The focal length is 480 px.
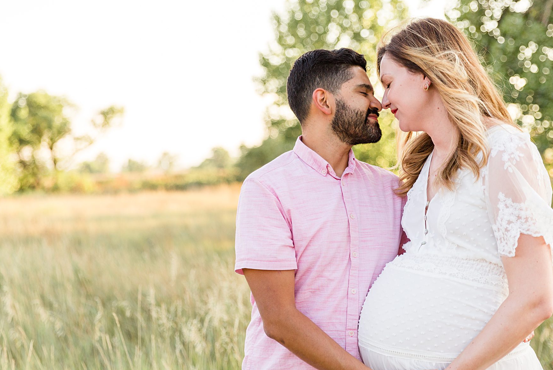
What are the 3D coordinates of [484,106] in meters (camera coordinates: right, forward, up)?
(0.93, 2.15, 0.35)

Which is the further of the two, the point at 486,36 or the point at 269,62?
the point at 269,62

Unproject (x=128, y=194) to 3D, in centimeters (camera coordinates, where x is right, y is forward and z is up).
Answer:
(-533, 1753, -34)

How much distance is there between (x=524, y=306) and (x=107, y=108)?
1178 inches

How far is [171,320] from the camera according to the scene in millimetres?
4409

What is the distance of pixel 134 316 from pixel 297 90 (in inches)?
135

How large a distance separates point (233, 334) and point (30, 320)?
2.36 meters

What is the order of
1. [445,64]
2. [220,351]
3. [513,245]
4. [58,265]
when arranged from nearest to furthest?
[513,245] < [445,64] < [220,351] < [58,265]

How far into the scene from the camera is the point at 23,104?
93.3 ft

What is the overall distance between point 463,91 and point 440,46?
0.80 ft

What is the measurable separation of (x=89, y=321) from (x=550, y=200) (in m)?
4.38

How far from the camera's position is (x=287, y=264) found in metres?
2.06

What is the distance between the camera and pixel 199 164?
3025 cm

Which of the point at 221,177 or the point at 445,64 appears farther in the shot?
the point at 221,177

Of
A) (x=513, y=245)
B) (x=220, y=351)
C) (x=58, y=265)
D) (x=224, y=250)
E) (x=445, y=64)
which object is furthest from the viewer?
(x=224, y=250)

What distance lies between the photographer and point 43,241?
7643mm

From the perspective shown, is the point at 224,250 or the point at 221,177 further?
the point at 221,177

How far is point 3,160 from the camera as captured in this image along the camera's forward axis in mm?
14411

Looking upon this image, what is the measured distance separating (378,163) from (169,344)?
420 inches

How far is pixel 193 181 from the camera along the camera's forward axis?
28116mm

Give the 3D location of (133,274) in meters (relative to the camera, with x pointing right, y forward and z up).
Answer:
(-1.72, 5.89, -1.08)

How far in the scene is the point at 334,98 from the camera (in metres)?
2.35

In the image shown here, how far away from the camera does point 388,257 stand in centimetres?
232
